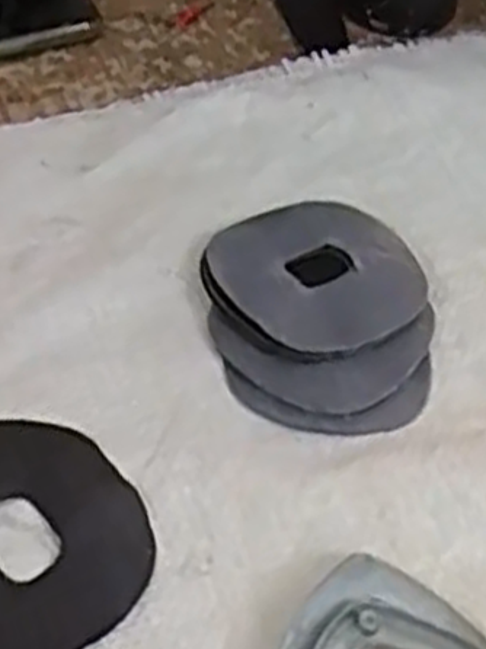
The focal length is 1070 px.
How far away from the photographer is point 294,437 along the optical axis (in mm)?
389

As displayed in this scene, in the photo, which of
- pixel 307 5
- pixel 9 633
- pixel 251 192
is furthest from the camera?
pixel 307 5

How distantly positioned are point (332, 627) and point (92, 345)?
13.6cm

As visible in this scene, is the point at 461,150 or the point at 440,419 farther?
the point at 461,150

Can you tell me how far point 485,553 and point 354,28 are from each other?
1.011ft

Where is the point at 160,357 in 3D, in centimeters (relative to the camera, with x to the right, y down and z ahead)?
(-3.1, 1.2, 40.7)

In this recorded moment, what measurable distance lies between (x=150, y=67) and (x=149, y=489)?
0.244 metres

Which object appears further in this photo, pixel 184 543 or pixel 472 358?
pixel 472 358

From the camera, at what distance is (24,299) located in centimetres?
41.6

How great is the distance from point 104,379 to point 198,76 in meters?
0.193

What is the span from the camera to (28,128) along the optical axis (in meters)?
0.487

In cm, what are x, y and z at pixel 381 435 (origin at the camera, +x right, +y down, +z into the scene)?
(4.9, 3.8, 39.0)

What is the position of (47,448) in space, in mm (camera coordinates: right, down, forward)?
(-67, 42, 374)

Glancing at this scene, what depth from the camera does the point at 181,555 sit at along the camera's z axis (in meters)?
0.357

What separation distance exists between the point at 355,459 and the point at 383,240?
0.110 meters

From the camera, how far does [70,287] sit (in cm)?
42.4

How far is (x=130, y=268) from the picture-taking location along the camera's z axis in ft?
1.417

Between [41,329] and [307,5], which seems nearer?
[41,329]

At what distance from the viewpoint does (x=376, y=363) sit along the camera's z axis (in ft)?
1.337

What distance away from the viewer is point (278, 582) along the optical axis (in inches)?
13.96

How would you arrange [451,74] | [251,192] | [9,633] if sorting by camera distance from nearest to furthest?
1. [9,633]
2. [251,192]
3. [451,74]

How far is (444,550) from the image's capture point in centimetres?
36.3

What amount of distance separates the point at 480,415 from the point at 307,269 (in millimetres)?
86
